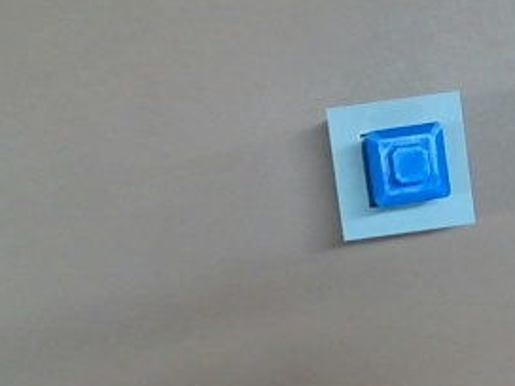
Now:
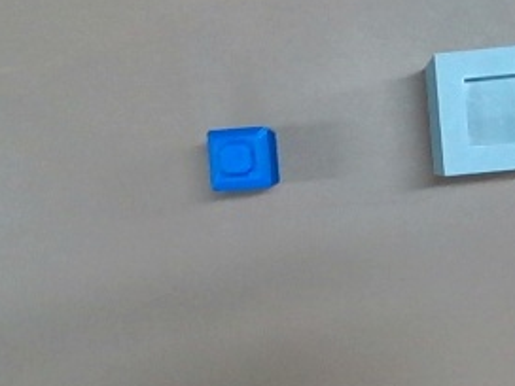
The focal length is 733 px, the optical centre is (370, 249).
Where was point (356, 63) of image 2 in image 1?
[250, 117]
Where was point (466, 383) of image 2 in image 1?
out of view
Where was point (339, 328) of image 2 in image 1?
out of view
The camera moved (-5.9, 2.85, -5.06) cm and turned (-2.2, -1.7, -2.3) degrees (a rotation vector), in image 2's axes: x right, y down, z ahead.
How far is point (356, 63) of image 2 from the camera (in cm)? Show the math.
Match in image 1: (250, 117)
Lens distortion: small
Corrected for the turn = (250, 117) rotated by (2.2, 1.7, 2.3) degrees = (277, 84)
Shift in x = 277 - 356 = -79 px
Pixels from centre = 277 - 370 = -93 px
Depth = (focal length * move right - pixels from centre * move ahead) / shift = (733 * (-5.9) - (-93) * (-5.06)) / (-79) = (-4324.7 - 470.58) / (-79) = -4795.28 / (-79) = 60.7 cm
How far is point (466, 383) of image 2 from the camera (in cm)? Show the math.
Match in image 1: out of view, so can't triangulate
Depth by eye ≈ 64.1 cm
